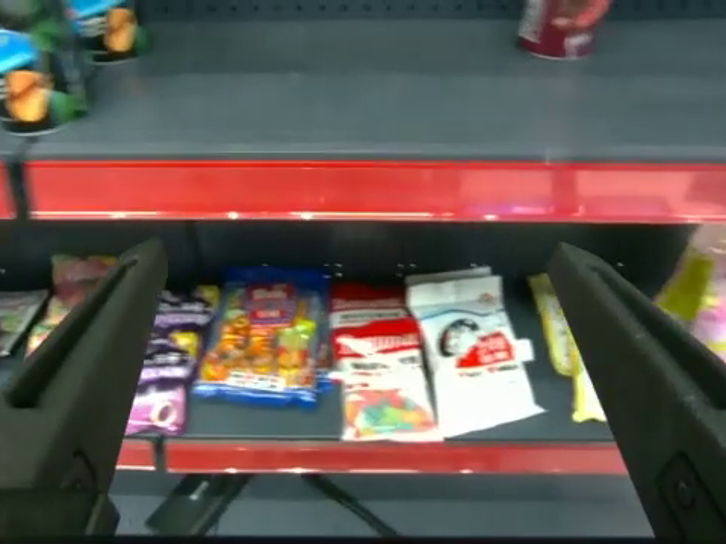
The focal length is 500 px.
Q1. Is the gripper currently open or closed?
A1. It is open.

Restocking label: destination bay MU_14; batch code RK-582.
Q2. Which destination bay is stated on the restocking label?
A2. Bay MU_14.

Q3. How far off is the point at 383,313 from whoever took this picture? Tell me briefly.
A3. Maybe 29.0 inches.

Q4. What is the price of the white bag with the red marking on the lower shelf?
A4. The photo does not allow one to tell.

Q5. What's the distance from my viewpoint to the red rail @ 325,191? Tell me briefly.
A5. 13.5 inches, roughly.

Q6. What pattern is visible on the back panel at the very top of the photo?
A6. Rows of small holes.

